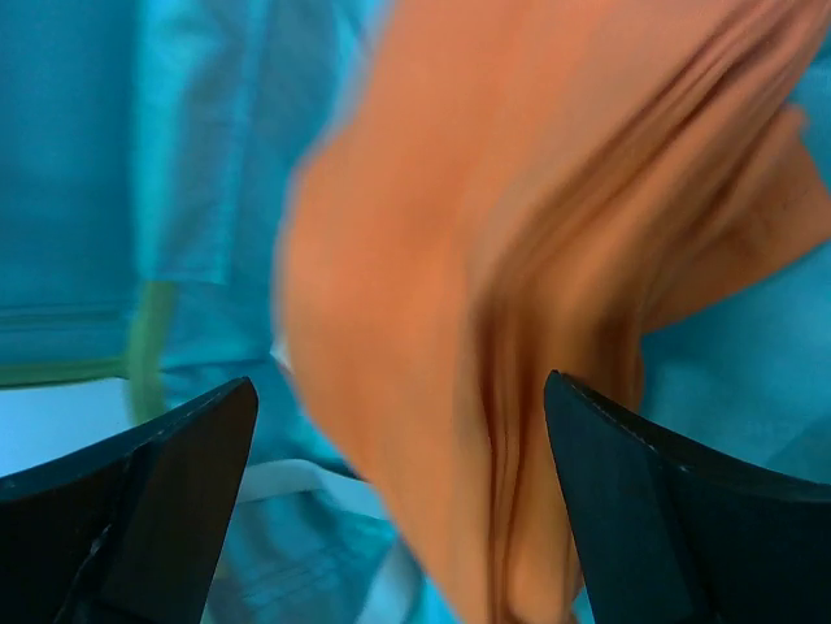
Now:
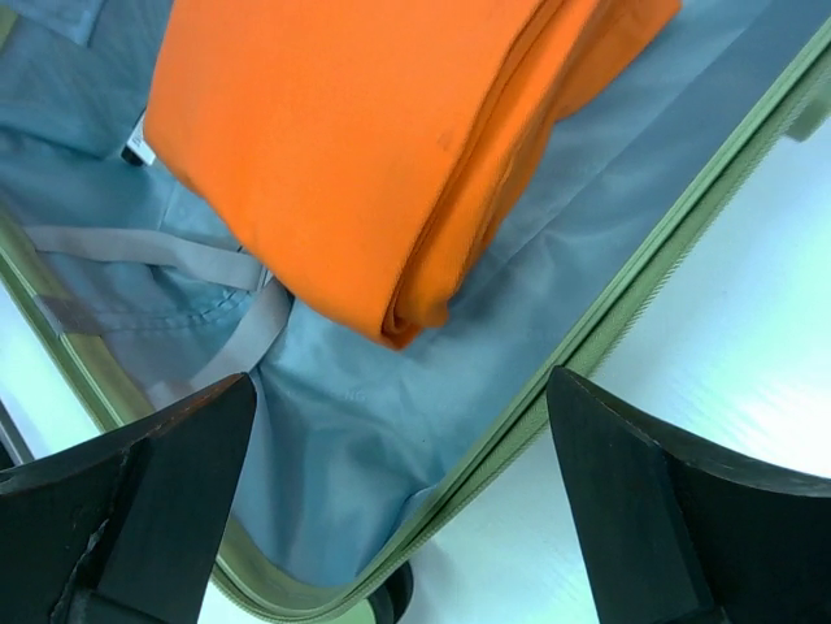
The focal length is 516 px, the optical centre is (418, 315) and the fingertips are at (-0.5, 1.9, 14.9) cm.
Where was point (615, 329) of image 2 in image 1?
out of view
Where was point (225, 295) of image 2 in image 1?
[368, 518]
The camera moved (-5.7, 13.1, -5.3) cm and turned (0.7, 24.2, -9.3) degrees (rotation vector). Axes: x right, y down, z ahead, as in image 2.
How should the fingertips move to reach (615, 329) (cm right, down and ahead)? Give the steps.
Same point in image 1: out of view, so can't triangulate
Estimated depth ≈ 14.9 cm
Right of the camera = (x − centre x) × depth ÷ focal length = (615 − 418) × 14.9 ÷ 516 = 5.7 cm
Down from the camera = (y − centre y) × depth ÷ focal length = (329 − 315) × 14.9 ÷ 516 = 0.4 cm
Offset = (right, down, depth) − fingertips = (5.7, 0.4, 14.9) − (-0.5, 1.9, 14.9) = (6.2, -1.5, 0.0) cm
Between the fingers? no
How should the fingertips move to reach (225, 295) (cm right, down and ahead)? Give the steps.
Same point in image 1: (368, 518)
Lens distortion: small
Corrected for the turn = (368, 518) rotated by (-0.7, -24.2, 9.3) degrees = (82, 527)
Parallax in y = 527 − 295 = 232 px
Pixels from centre = 527 − 315 = 212 px
Depth = (focal length × move down − pixels from centre × move ahead) ÷ parallax = (516 × 13.1 − 212 × (-5.3)) ÷ 232 = (6759.6 − (-1123.6)) ÷ 232 = 7883.2 ÷ 232 = 34.0 cm
Right of the camera = (x − centre x) × depth ÷ focal length = (225 − 418) × 34.0 ÷ 516 = -12.7 cm
Down from the camera = (y − centre y) × depth ÷ focal length = (295 − 315) × 34.0 ÷ 516 = -1.3 cm
Offset = (right, down, depth) − fingertips = (-12.7, -1.3, 34.0) − (-0.5, 1.9, 14.9) = (-12.2, -3.2, 19.1) cm
Between the fingers? no
